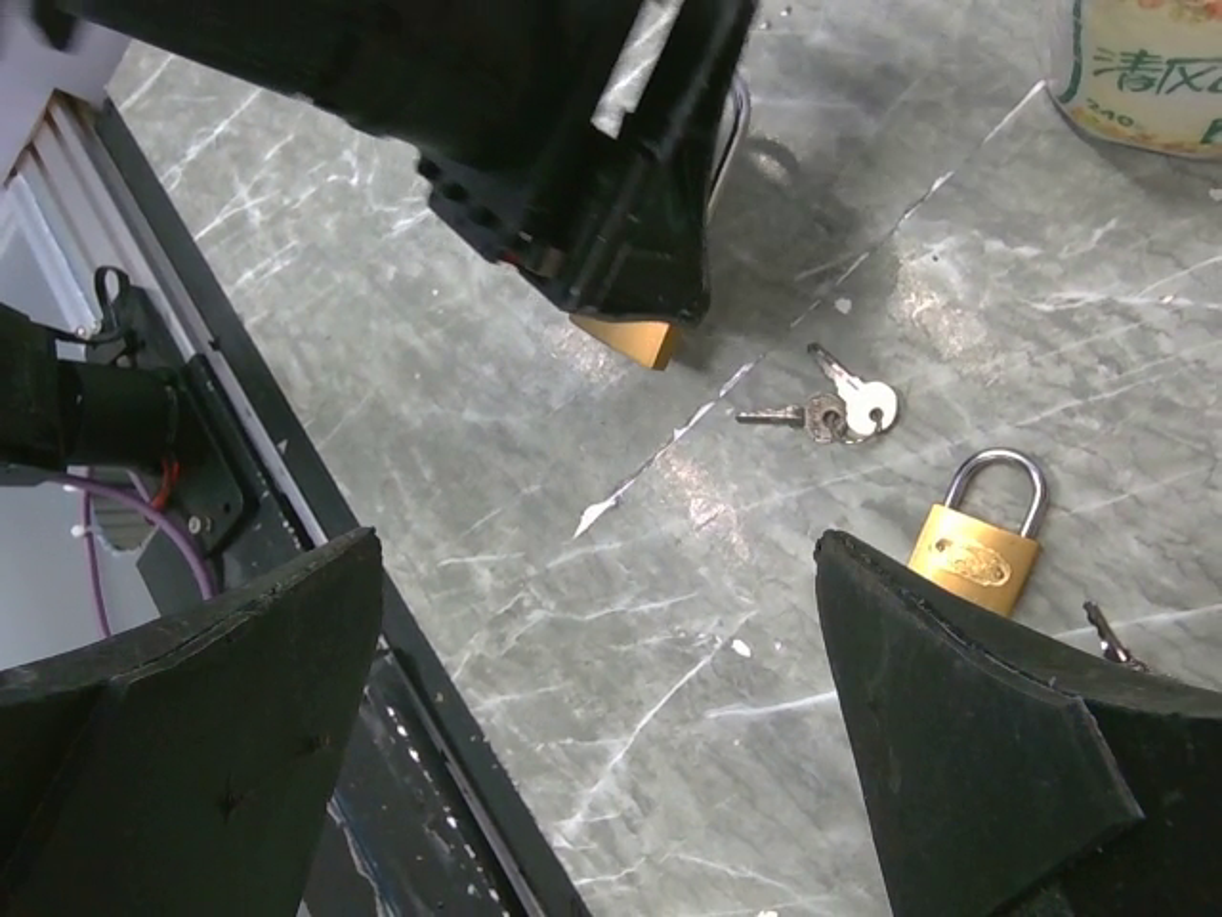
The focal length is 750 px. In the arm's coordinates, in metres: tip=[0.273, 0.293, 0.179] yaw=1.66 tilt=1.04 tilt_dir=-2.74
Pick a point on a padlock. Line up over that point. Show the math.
Padlock: at (982, 562)
Spot straight below the gripper: (811, 536)
Offset right in the picture: about 0.061 m
Offset up in the picture: about -0.009 m
Picture right, in the arm's axes = (cos(yaw), sin(yaw)) = (cos(1.66), sin(1.66)) = (-0.089, 0.996)
Picture up, in the arm's axes = (-sin(yaw), cos(yaw)) = (-0.996, -0.089)
Move = offset right * picture right + offset up * picture up = 0.061 * (-0.089, 0.996) + (-0.009) * (-0.996, -0.089) = (0.004, 0.062) m
Target = tip + move = (0.273, 0.293) + (0.004, 0.062) = (0.277, 0.355) m
Distance to move = sqrt(0.004^2 + 0.062^2) = 0.062 m
Lined up before moving (within 0.02 m)? 0.062 >= 0.02, so no
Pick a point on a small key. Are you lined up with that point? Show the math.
Small key: at (871, 402)
Spot straight below the gripper: (811, 536)
Offset right in the picture: about 0.025 m
Offset up in the picture: about 0.051 m
Picture right, in the arm's axes = (cos(yaw), sin(yaw)) = (cos(1.66), sin(1.66)) = (-0.089, 0.996)
Picture up, in the arm's axes = (-sin(yaw), cos(yaw)) = (-0.996, -0.089)
Move = offset right * picture right + offset up * picture up = 0.025 * (-0.089, 0.996) + 0.051 * (-0.996, -0.089) = (-0.053, 0.020) m
Target = tip + move = (0.273, 0.293) + (-0.053, 0.020) = (0.220, 0.313) m
Distance to move = sqrt((-0.053)^2 + 0.020^2) = 0.057 m
Lined up (within 0.02 m)? 0.057 >= 0.02, so no
